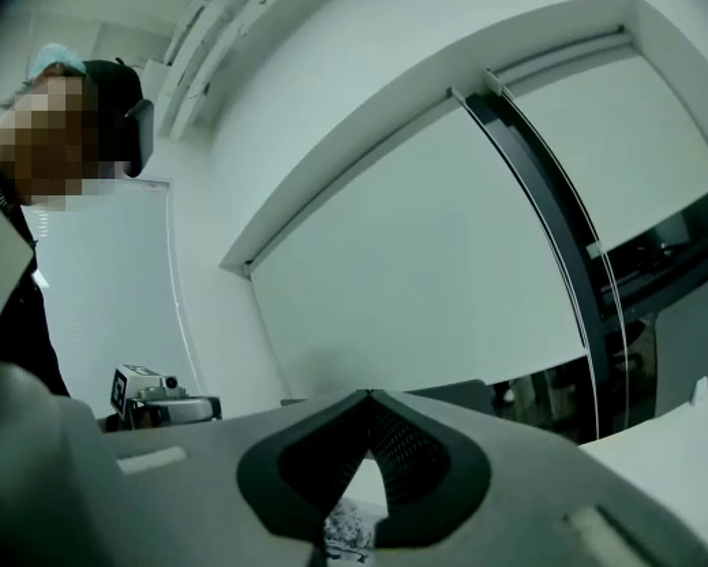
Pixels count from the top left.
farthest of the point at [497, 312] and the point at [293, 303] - the point at [293, 303]
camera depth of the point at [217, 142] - 1.142 metres
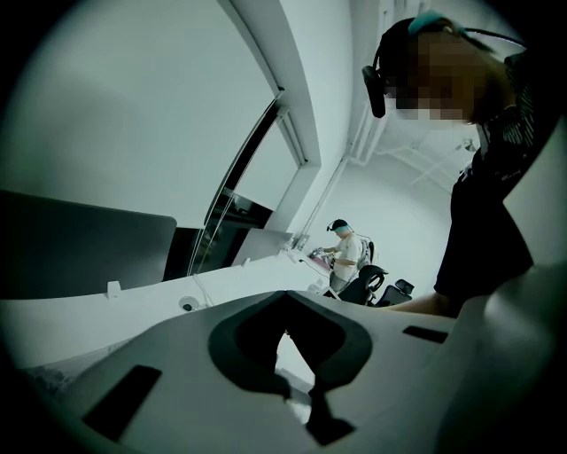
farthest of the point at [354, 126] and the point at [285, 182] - the point at [354, 126]
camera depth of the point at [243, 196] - 0.848 metres
